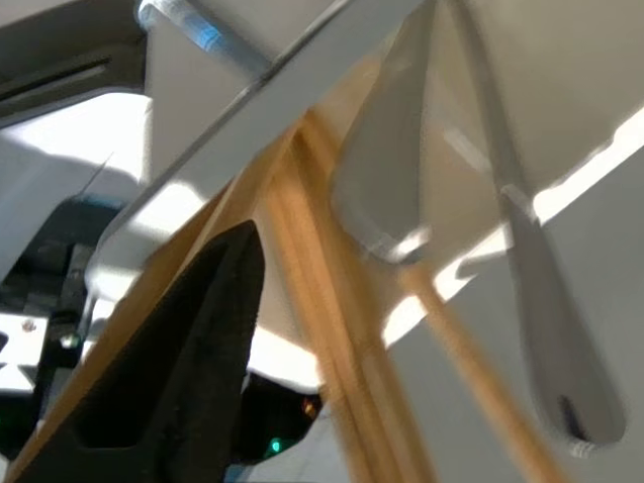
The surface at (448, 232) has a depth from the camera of 17.9 centimeters.
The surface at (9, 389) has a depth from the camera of 68.3 centimeters.
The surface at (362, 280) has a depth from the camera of 18.7 centimeters.
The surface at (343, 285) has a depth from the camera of 18.7 centimeters.
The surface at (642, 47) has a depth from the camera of 15.8 centimeters.
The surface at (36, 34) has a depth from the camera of 69.9 centimeters.
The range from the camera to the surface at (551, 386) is 14.4 centimeters.
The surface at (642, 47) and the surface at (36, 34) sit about 65.9 centimeters from each other.
